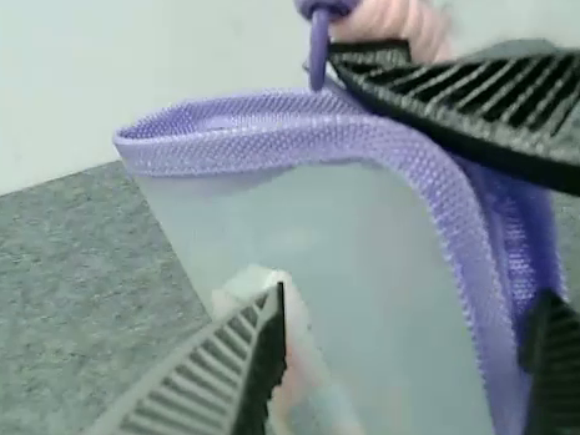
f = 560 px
distance from camera to pixel 498,8: 73.4 cm
pixel 247,335 depth: 10.4 cm
pixel 213,358 ↔ pixel 498,8 distance: 76.4 cm
nearer the camera, pixel 257,410 or pixel 34,119: Pixel 257,410
direct distance pixel 257,410–pixel 34,119: 46.4 cm
pixel 67,332/pixel 213,358 farther from lens: Pixel 67,332
